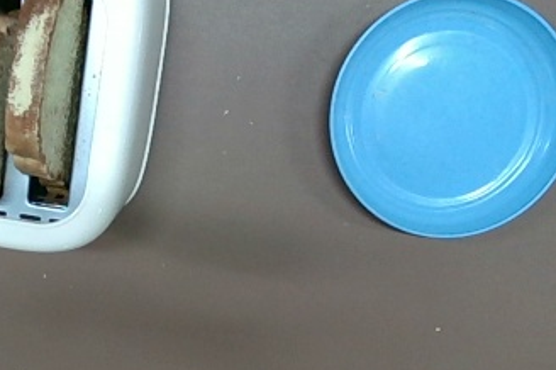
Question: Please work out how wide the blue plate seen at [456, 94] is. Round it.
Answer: 8 inches.

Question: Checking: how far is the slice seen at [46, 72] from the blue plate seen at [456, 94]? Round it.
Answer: 14 inches.

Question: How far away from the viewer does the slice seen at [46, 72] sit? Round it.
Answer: 13 inches.

